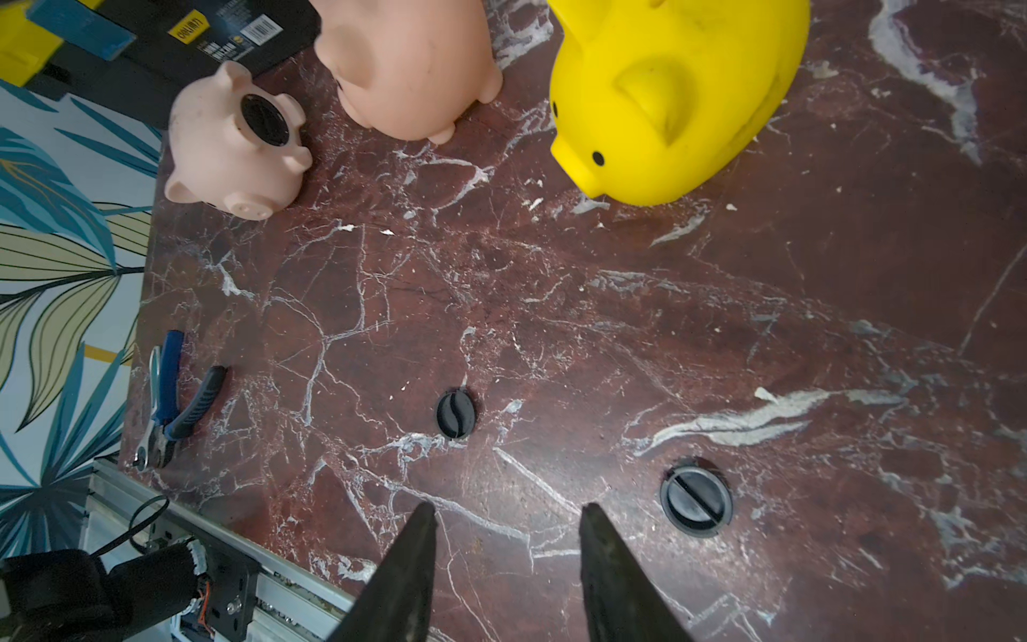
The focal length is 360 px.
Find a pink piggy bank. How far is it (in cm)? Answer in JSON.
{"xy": [404, 54], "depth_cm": 22.1}
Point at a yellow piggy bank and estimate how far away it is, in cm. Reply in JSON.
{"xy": [672, 74], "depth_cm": 13.6}
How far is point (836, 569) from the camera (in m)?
0.179
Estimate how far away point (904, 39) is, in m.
0.186
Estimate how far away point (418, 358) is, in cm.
30.1
